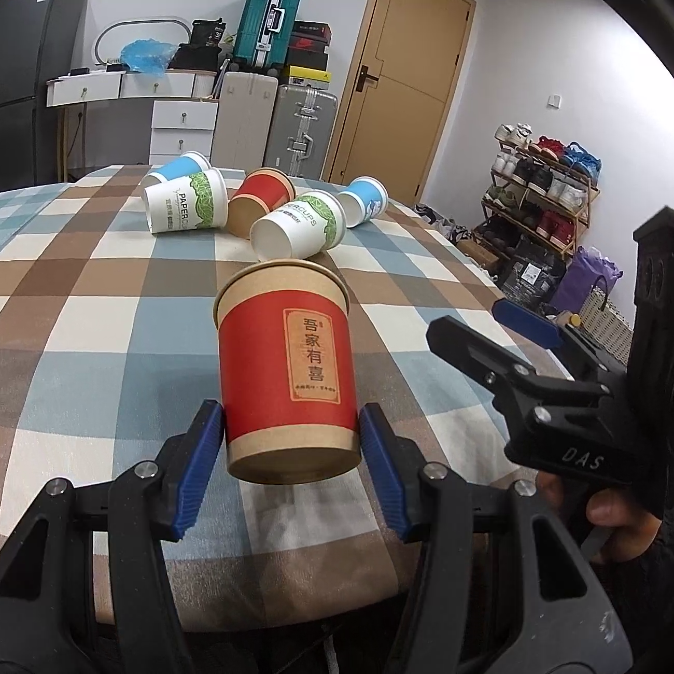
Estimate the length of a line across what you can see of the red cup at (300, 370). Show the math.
Physical size ≈ 5.3 cm
Edges: (220, 377), (352, 366)
Size in pixels = √((352 - 220)² + (377 - 366)²) = 132 px
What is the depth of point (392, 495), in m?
0.076
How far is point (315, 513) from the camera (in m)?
0.152
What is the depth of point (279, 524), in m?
0.143
